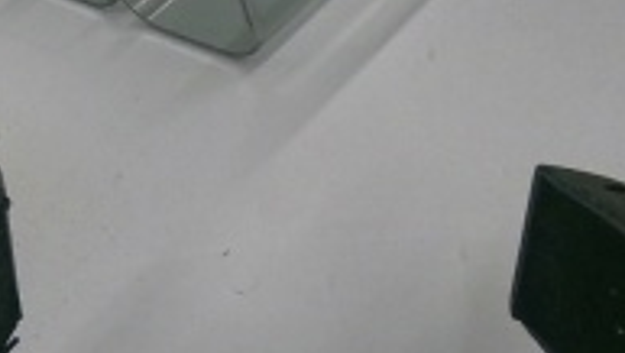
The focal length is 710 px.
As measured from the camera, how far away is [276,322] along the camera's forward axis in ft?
0.455

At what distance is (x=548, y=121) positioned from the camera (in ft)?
0.531

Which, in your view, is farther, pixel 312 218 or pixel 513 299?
pixel 312 218

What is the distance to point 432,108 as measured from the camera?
0.560 ft

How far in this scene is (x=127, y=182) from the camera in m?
0.172

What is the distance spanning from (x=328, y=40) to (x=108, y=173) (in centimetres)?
6.8

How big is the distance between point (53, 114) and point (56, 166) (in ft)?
0.072

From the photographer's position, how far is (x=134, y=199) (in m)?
0.168

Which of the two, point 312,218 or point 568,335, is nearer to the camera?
point 568,335

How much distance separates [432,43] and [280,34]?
0.042 m

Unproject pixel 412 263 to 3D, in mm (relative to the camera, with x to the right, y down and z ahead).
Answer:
(20, 18, 143)

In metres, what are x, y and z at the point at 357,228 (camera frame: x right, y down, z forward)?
(0.009, 0.011, 0.151)

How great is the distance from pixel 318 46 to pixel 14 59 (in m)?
0.099

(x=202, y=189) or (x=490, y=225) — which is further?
(x=202, y=189)

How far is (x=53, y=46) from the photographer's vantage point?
0.717 ft

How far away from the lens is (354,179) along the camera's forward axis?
160 mm

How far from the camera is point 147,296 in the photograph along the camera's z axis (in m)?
0.148

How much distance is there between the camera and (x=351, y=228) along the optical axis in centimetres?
15.1

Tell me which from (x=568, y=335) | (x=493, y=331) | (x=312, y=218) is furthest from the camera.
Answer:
(x=312, y=218)

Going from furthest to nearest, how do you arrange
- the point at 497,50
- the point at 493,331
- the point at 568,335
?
the point at 497,50 > the point at 493,331 > the point at 568,335

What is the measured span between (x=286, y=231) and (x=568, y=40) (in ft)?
0.269

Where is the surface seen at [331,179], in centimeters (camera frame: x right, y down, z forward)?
(0.4, 0.1, 16.1)
